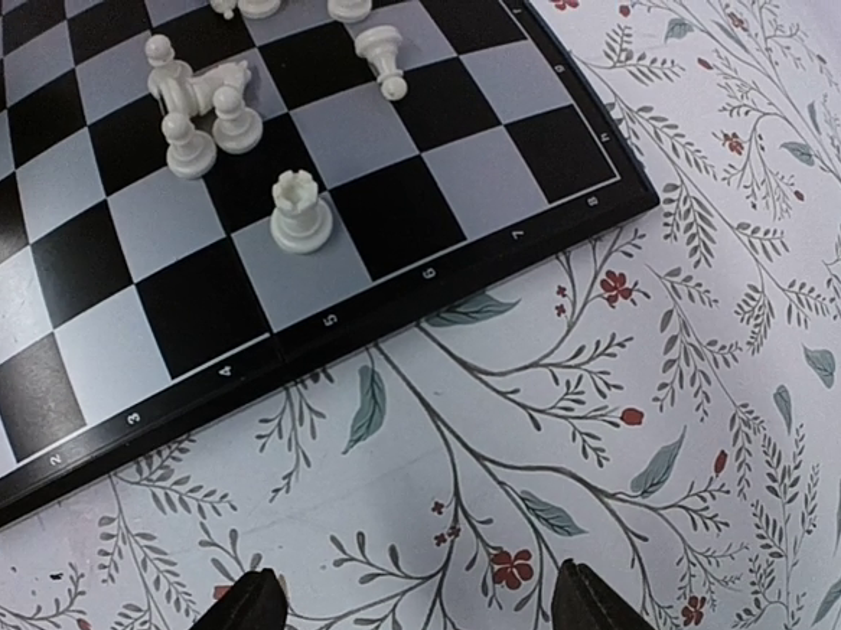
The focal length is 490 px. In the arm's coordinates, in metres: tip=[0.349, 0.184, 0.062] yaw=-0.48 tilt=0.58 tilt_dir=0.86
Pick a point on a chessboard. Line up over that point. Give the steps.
Chessboard: pixel (126, 303)
Spot straight below the gripper: (388, 530)
Error right in the picture ~ -0.079 m
Error up in the picture ~ 0.069 m
Picture right, in the arm's axes = (cos(yaw), sin(yaw)) = (cos(-0.48), sin(-0.48)) = (0.887, -0.462)
Picture up, in the arm's axes = (-sin(yaw), cos(yaw)) = (0.462, 0.887)
Move = error right * picture right + error up * picture up = -0.079 * (0.887, -0.462) + 0.069 * (0.462, 0.887) = (-0.038, 0.098) m
Goal = tip + move = (0.349, 0.184) + (-0.038, 0.098) = (0.311, 0.282) m
Length of the move = sqrt((-0.038)**2 + 0.098**2) = 0.105 m
Lined up before moving (within 0.02 m)? 0.105 >= 0.02, so no
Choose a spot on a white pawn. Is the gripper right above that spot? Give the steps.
White pawn: pixel (194, 152)
Spot straight below the gripper: (388, 530)
Error right in the picture ~ -0.059 m
Error up in the picture ~ 0.114 m
Picture right, in the arm's axes = (cos(yaw), sin(yaw)) = (cos(-0.48), sin(-0.48)) = (0.887, -0.462)
Picture up, in the arm's axes = (-sin(yaw), cos(yaw)) = (0.462, 0.887)
Move = error right * picture right + error up * picture up = -0.059 * (0.887, -0.462) + 0.114 * (0.462, 0.887) = (0.000, 0.128) m
Goal = tip + move = (0.349, 0.184) + (0.000, 0.128) = (0.349, 0.312) m
Length of the move = sqrt(0.000**2 + 0.128**2) = 0.128 m
Lined up (within 0.02 m)? 0.128 >= 0.02, so no
